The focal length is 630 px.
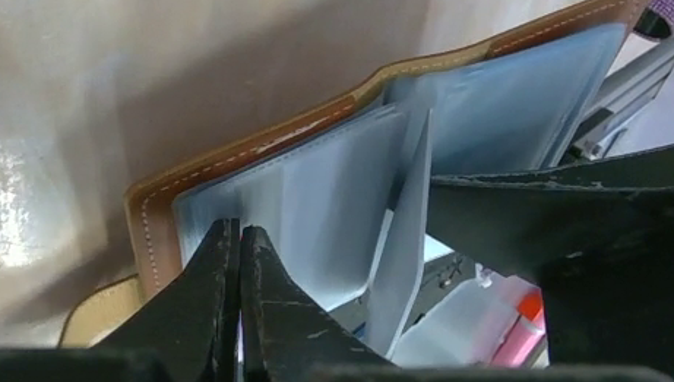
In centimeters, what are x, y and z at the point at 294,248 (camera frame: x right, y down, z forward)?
(-1.2, 1.5, 16.9)

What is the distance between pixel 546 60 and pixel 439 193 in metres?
0.046

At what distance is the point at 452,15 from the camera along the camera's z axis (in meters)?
0.243

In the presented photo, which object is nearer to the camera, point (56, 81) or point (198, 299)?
point (198, 299)

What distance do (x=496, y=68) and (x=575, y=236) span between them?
6.3 centimetres

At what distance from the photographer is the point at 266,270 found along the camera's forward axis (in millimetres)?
109

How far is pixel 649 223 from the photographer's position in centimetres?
19.6

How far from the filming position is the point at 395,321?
185mm

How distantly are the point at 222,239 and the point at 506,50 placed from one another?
0.306ft

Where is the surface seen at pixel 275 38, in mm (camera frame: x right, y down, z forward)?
(-17, -40, 166)

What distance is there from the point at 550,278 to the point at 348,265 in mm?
75

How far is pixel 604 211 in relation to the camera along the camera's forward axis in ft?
0.626

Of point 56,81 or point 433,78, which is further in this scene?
point 433,78

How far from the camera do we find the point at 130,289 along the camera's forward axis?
0.546 ft

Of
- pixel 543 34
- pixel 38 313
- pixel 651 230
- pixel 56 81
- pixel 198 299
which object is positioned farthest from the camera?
pixel 651 230

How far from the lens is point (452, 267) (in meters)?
0.449

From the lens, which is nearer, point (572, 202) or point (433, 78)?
point (433, 78)

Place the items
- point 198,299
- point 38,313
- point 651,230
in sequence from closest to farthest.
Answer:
point 198,299 < point 38,313 < point 651,230

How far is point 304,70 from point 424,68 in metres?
0.041

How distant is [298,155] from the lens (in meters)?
0.147

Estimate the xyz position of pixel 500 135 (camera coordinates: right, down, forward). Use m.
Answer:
(0.048, -0.017, 0.197)

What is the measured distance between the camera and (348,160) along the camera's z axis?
0.160 m
